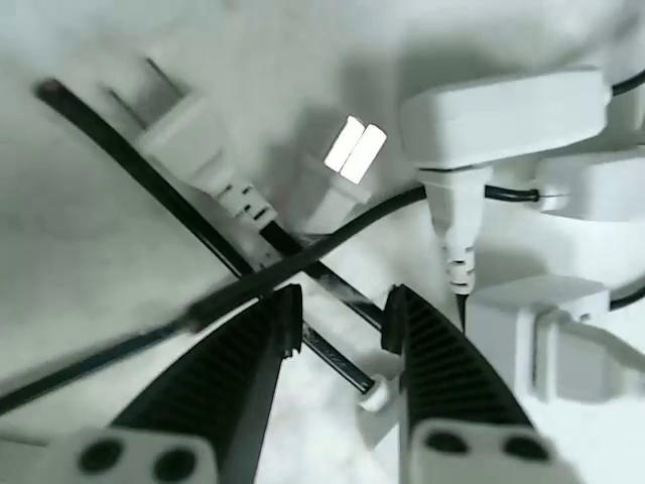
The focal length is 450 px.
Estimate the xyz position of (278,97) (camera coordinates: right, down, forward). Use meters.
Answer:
(-0.016, -0.043, 0.136)

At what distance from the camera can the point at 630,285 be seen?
17.1cm

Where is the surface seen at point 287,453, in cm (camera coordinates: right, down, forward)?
(-1.5, 7.1, 15.3)

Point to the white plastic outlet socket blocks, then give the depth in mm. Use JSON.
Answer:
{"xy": [504, 105], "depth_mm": 118}

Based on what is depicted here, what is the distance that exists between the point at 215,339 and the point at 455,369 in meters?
0.056

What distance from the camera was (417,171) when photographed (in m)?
0.134

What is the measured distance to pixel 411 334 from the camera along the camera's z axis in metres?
0.113

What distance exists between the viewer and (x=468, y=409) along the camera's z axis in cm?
8.7

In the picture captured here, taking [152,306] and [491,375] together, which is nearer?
[491,375]

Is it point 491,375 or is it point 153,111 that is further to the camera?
point 153,111

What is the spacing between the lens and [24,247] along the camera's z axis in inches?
5.02

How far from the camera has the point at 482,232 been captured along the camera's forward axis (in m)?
0.155

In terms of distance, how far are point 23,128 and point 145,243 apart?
0.144ft

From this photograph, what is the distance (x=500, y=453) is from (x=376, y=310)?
73 millimetres

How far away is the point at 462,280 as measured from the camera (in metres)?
0.137

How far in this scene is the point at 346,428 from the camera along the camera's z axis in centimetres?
15.6

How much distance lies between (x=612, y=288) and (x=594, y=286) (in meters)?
0.031

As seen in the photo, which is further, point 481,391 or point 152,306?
point 152,306
